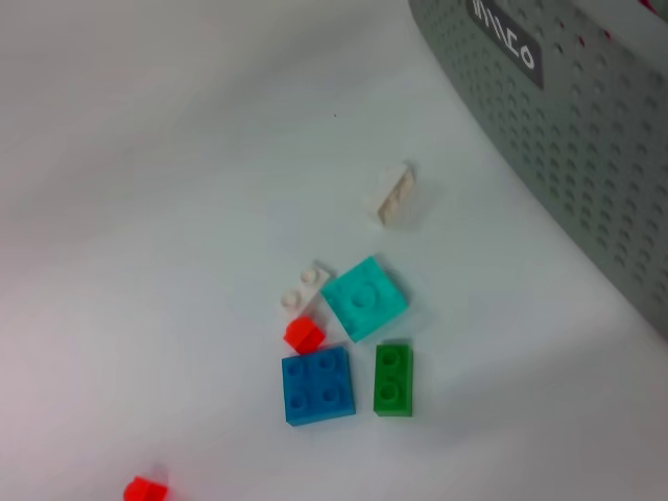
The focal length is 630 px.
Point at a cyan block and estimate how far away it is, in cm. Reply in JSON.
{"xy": [364, 297], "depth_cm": 30.8}
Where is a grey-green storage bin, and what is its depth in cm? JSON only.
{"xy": [585, 157], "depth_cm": 22.6}
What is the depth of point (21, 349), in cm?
37.2
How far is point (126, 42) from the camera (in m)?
0.476
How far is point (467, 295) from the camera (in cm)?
30.3
